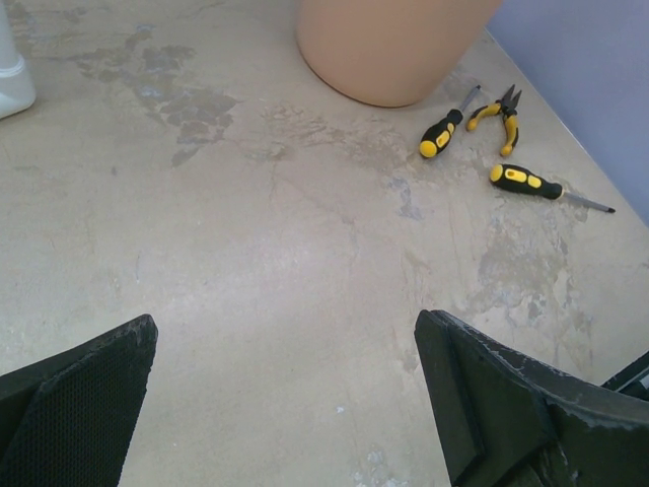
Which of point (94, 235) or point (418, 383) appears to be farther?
point (418, 383)

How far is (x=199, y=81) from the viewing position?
48.2 centimetres

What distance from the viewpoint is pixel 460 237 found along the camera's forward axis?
19.27 inches

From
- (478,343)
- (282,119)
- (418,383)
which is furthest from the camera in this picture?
(282,119)

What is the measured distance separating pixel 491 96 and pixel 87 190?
54.9cm

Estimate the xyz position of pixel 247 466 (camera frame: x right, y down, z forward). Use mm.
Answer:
(-56, 163, 316)

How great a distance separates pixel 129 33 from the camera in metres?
0.483

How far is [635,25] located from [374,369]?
0.603 metres

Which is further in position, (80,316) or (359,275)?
(359,275)

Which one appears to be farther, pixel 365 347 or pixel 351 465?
pixel 365 347

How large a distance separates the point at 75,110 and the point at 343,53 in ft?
0.915

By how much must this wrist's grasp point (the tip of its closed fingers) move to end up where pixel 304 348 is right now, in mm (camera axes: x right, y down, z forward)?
(-7, 64, 225)

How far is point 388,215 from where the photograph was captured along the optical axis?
47.3 centimetres

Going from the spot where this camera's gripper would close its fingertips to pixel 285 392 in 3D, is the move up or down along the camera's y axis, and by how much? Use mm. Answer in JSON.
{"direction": "down", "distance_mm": 94}

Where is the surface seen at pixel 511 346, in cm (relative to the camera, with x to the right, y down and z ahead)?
(18.8, 10.3, 44.1)

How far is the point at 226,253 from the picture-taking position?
1.288 ft

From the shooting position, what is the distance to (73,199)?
0.371 meters

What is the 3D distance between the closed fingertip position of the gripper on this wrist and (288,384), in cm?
22.5

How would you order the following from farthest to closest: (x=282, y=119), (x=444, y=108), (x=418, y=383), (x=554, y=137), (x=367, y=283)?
(x=554, y=137) > (x=444, y=108) > (x=282, y=119) > (x=367, y=283) > (x=418, y=383)

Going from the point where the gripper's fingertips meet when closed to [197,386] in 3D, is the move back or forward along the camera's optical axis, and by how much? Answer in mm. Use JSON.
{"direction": "forward", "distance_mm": 184}

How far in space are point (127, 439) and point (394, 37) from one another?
1.425 feet

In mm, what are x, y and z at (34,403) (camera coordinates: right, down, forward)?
(-53, 29, 78)

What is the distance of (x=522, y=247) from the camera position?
513mm

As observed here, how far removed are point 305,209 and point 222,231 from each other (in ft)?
0.291

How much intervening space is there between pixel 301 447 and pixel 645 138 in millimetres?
641

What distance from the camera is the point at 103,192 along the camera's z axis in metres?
0.383

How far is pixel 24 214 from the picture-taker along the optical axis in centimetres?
35.2
